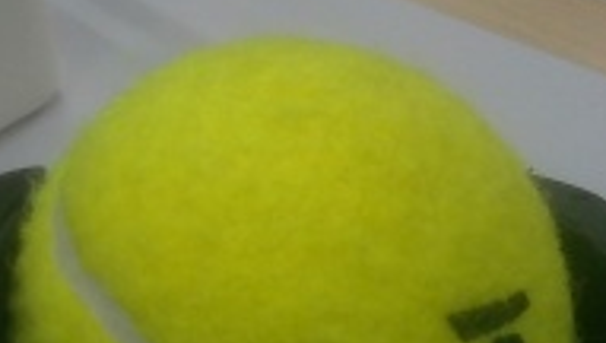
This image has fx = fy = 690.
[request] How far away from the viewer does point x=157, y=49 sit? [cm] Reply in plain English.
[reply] Seen from the camera, point x=157, y=49 lies at a depth of 32.3 centimetres.
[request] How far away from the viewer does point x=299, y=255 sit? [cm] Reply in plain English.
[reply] Seen from the camera, point x=299, y=255 lies at a depth of 5.3 centimetres.
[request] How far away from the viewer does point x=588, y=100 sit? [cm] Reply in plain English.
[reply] Seen from the camera, point x=588, y=100 lies at a depth of 30.0 centimetres.
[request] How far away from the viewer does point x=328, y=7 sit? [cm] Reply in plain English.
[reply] Seen from the camera, point x=328, y=7 lies at a depth of 35.2 centimetres.
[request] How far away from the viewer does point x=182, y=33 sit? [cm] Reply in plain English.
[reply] Seen from the camera, point x=182, y=33 lies at a depth of 33.4 centimetres.
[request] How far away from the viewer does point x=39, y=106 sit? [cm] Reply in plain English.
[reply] Seen from the camera, point x=39, y=106 lies at a depth of 28.1 centimetres.
